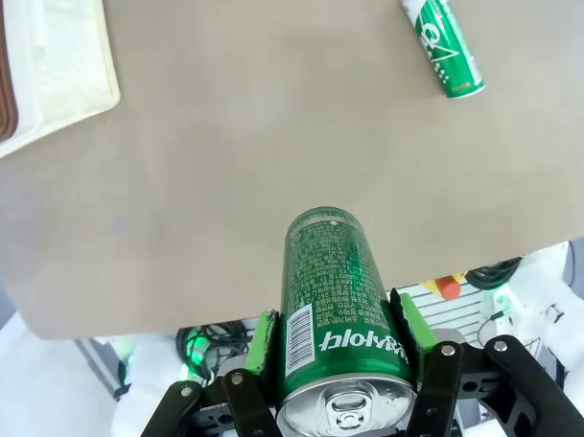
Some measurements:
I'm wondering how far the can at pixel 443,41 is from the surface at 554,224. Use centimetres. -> 36.0 centimetres.
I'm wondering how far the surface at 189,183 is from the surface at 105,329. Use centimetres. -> 31.1 centimetres.
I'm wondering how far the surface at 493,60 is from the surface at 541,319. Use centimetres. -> 47.5 centimetres.
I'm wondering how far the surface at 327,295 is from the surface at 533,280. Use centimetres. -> 66.3 centimetres.
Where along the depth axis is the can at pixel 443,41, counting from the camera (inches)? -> 12.2 inches.
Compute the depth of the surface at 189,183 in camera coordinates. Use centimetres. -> 41.9 centimetres.
